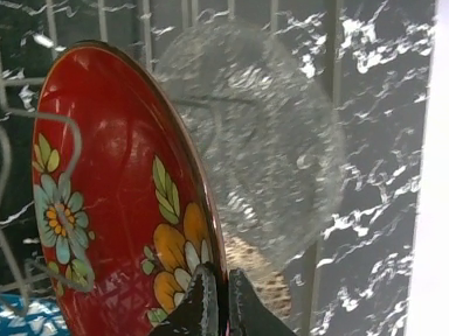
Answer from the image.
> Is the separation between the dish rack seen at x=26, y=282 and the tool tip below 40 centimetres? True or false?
true
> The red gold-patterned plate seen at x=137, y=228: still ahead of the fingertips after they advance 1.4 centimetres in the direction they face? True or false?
true
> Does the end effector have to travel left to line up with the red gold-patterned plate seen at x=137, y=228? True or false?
true
